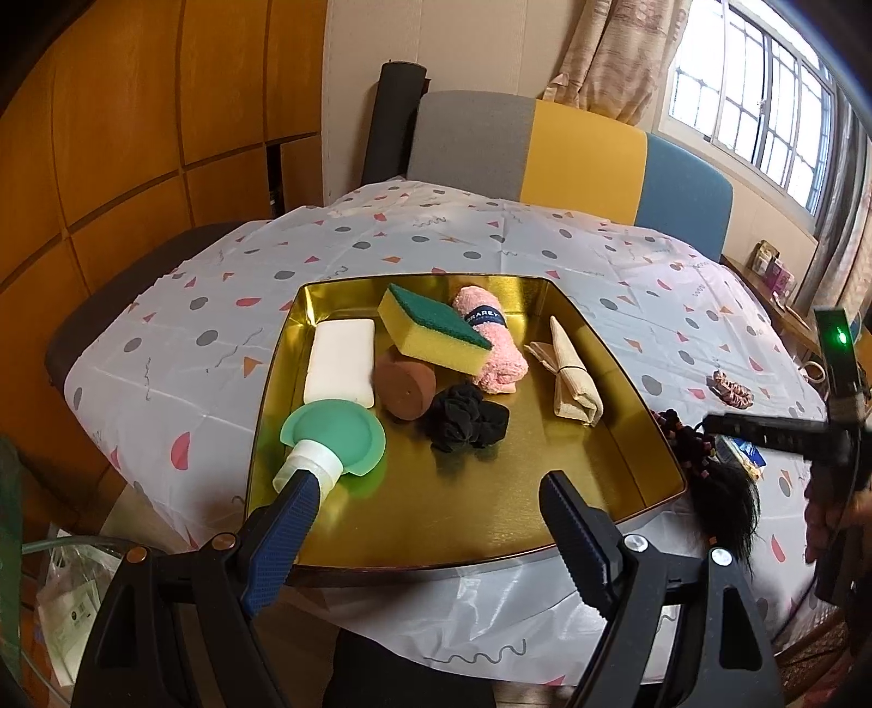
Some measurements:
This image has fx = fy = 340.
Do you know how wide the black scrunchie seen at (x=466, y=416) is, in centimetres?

5.6 cm

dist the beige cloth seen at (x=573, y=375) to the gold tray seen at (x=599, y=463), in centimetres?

7.7 cm

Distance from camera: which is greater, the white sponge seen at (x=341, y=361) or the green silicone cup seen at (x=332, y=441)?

The white sponge

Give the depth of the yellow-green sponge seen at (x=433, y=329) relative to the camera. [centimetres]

23.3 cm

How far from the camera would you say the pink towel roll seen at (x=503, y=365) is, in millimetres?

270 mm

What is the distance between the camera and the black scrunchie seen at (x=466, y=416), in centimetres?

22.9 cm

